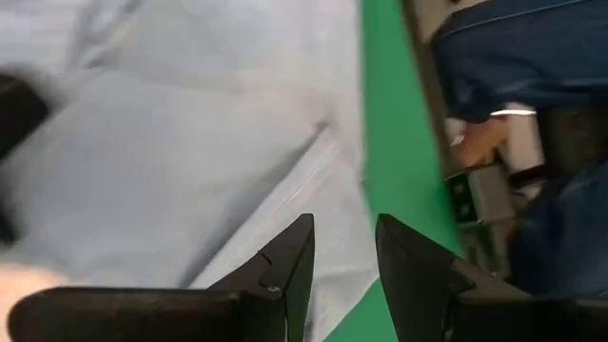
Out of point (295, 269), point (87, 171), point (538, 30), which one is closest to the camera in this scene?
point (295, 269)

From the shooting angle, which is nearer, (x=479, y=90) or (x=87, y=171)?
(x=87, y=171)

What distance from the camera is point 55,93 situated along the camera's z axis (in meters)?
0.280

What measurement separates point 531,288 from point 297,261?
1.626 ft

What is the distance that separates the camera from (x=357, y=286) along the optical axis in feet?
0.859

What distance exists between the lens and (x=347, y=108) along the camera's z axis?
0.878 ft

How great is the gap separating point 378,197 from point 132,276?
0.716ft

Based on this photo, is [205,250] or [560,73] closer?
[205,250]

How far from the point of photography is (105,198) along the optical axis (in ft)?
0.831

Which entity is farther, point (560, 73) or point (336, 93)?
point (560, 73)

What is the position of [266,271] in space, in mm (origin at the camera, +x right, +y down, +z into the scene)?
(-8, 21, 65)

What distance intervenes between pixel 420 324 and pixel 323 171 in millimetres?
201

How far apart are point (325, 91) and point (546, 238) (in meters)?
0.401

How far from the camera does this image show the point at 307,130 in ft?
0.873

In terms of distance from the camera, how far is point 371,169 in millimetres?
291

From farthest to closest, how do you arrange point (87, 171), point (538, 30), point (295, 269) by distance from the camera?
point (538, 30)
point (87, 171)
point (295, 269)

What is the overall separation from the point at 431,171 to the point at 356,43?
0.137 meters

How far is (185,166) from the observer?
25.9cm

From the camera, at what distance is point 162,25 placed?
0.292 m

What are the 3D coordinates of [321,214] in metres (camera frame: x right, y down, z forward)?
(0.015, 0.038, 0.266)

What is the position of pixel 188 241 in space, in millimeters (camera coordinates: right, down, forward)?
(-96, 59, 257)

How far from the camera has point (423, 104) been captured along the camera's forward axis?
306 mm

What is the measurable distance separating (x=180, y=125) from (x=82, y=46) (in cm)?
14.2
